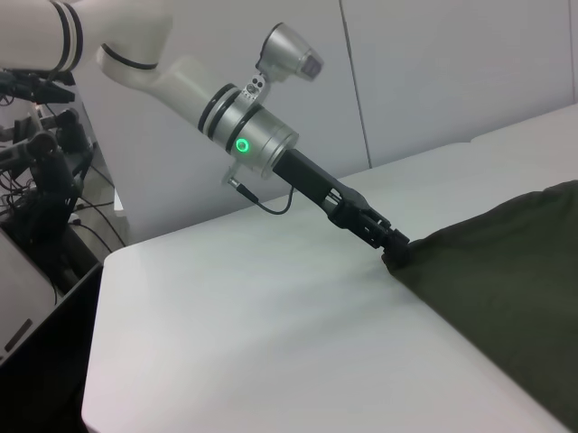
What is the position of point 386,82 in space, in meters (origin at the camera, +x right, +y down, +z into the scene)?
(0.142, -0.210, 0.845)

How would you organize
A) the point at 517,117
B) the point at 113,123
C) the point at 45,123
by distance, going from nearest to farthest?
the point at 113,123
the point at 517,117
the point at 45,123

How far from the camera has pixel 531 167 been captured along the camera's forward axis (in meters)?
0.719

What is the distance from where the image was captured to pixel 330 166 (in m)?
0.880

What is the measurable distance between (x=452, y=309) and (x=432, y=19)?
0.524 m

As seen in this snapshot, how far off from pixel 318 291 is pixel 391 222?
0.536 ft

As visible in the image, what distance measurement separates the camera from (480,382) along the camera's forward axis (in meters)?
0.377

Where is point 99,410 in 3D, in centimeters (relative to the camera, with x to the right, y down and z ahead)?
(-16.2, 16.0, 45.9)

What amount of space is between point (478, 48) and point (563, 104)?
0.639 feet

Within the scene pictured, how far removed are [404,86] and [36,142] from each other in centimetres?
101.4

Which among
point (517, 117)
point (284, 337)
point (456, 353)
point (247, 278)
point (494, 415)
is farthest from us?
point (517, 117)

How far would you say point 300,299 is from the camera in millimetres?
548

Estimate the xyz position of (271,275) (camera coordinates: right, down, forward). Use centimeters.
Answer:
(-2.6, 6.4, 61.5)

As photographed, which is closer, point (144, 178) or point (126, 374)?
point (126, 374)

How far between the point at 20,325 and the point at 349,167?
1.272 metres

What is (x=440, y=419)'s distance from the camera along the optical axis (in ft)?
1.169

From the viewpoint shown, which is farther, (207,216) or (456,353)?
(207,216)

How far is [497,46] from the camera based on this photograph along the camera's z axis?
0.861 m

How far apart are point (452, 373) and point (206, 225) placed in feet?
1.663

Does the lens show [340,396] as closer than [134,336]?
Yes

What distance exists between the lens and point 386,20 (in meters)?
0.807

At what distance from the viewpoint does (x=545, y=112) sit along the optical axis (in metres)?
0.922

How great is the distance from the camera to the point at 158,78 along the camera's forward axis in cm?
48.5
